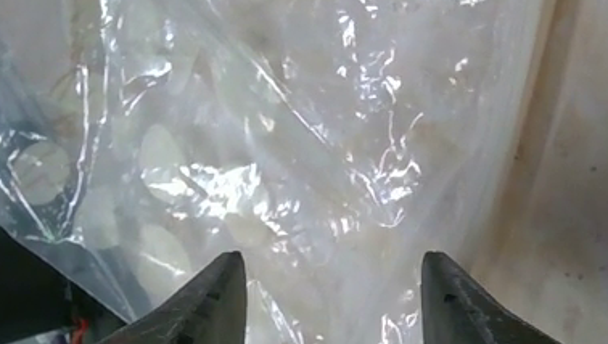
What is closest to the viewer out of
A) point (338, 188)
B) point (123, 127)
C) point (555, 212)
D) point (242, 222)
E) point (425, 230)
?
point (555, 212)

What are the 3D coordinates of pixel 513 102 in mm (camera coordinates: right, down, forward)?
(43, -14, 140)

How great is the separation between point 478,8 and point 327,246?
0.286 feet

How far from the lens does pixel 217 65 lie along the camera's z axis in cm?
23.4

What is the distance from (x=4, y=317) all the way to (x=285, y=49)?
23.7cm

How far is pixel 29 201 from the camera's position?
1.228ft

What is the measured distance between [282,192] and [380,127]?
52 millimetres

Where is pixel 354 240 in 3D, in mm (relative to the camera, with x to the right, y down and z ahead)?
(14, 19, 193)

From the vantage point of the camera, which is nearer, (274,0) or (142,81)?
(274,0)

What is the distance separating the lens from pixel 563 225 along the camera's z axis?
0.447 ft

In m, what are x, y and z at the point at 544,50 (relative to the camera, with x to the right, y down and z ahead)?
(0.047, -0.024, 0.133)

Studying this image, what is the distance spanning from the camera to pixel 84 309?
1.245 feet

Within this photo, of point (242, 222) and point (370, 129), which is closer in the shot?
point (370, 129)

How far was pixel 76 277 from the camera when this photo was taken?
36.0 centimetres

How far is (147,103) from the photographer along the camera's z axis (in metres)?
0.278

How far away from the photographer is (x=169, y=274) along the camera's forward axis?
295 mm

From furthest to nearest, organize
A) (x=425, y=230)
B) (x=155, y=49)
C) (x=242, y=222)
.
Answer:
(x=155, y=49)
(x=242, y=222)
(x=425, y=230)

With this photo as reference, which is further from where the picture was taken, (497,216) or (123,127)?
(123,127)

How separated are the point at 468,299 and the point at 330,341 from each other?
0.106m

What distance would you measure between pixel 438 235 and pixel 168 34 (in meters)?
0.139

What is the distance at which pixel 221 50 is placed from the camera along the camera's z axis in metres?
0.231

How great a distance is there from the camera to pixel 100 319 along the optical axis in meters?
0.372

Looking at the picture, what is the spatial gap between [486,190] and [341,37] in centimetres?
5.8
